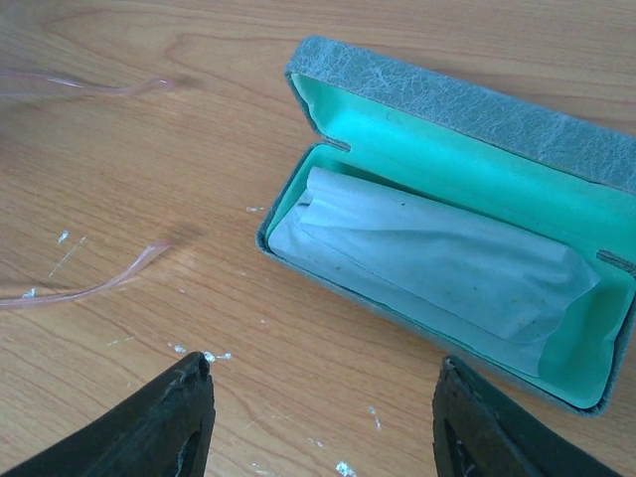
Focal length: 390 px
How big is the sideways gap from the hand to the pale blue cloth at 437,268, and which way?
5 cm right

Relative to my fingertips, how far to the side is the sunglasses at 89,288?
13 cm left

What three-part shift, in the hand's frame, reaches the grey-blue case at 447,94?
4 cm right / 6 cm up / 6 cm forward

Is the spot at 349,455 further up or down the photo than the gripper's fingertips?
down

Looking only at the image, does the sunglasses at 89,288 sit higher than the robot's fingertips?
yes

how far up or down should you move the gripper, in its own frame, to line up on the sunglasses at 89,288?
5 cm down

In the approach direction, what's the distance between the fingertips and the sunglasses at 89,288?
10 cm

